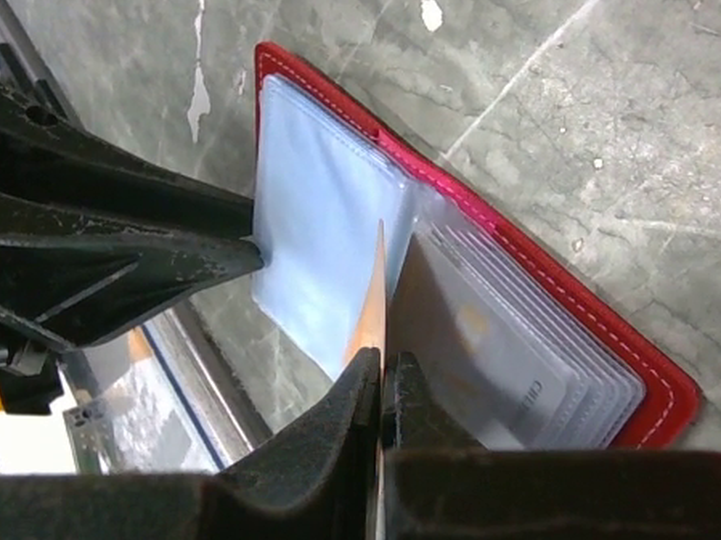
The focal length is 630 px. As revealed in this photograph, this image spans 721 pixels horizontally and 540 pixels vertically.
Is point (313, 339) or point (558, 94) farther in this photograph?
point (313, 339)

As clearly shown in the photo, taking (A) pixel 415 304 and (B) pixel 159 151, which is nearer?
(A) pixel 415 304

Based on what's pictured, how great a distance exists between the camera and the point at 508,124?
0.450ft

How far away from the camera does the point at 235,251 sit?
0.22 metres

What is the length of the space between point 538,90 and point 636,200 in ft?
0.10

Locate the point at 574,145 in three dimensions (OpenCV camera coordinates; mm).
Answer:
(43, -25, 124)

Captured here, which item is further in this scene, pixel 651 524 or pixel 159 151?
pixel 159 151

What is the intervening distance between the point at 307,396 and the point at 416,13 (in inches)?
6.45

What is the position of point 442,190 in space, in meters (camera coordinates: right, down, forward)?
(0.020, -0.020, 0.156)

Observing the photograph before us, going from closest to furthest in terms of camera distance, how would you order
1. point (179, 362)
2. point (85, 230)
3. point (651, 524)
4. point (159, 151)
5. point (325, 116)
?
1. point (651, 524)
2. point (325, 116)
3. point (85, 230)
4. point (159, 151)
5. point (179, 362)

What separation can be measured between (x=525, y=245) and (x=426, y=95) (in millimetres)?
46

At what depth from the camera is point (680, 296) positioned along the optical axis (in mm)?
114

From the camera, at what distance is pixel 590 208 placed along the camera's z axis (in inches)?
4.94

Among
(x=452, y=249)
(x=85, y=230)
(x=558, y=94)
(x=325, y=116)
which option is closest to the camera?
(x=558, y=94)

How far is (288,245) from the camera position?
0.709ft

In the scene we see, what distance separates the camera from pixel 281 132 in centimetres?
19.6

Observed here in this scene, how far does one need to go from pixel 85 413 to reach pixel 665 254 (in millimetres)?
890

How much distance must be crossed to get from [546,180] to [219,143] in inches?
6.60

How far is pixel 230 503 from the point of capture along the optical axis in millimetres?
37

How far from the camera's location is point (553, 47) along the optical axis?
4.82 inches

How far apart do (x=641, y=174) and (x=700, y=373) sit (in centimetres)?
3.9

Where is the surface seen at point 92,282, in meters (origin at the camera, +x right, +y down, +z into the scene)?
(-0.093, 0.004, 0.227)

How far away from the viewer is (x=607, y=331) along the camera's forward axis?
0.405 ft
